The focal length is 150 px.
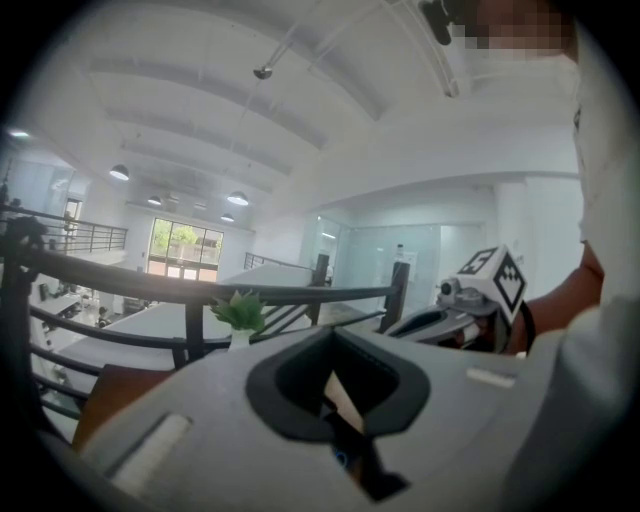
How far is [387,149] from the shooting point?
181.1 cm

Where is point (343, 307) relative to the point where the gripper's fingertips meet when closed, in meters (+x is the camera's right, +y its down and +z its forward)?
(0.432, 1.398, 3.769)

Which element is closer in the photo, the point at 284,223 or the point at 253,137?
the point at 253,137

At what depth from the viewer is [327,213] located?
3980 mm

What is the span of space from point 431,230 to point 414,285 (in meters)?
1.336

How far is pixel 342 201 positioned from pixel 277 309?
1974 millimetres

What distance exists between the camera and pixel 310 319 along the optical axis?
2.495 metres

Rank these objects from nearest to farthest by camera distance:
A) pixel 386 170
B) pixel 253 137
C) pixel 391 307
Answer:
pixel 391 307
pixel 386 170
pixel 253 137

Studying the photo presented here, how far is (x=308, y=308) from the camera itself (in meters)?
2.576

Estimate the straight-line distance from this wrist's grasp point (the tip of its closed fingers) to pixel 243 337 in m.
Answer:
0.406

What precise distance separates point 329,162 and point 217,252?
15.855 feet

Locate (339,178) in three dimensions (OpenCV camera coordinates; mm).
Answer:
(212, -1270, 2412)

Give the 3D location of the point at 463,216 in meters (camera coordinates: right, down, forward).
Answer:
(2.922, -0.786, 2.542)

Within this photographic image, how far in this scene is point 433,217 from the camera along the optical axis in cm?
298.9

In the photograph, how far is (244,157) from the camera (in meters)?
3.070

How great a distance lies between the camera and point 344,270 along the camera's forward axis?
4.557 metres

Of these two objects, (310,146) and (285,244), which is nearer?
(310,146)

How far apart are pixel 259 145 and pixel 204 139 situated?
1325mm

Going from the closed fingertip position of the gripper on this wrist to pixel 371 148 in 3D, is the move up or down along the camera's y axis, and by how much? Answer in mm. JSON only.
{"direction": "up", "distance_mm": 1670}

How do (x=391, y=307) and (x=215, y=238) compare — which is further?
(x=215, y=238)

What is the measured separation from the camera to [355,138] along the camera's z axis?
89.83 inches

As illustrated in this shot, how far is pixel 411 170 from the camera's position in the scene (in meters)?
1.558

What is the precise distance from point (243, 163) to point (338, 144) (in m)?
2.572

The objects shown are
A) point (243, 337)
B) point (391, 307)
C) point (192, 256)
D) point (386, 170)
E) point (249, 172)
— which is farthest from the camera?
point (192, 256)

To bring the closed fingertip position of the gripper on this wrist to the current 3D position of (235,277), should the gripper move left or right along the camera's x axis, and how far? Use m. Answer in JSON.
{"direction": "left", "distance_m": 1.141}

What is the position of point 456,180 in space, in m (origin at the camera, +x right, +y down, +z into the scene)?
(1.443, -0.812, 1.282)

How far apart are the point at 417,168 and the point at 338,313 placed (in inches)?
126.26
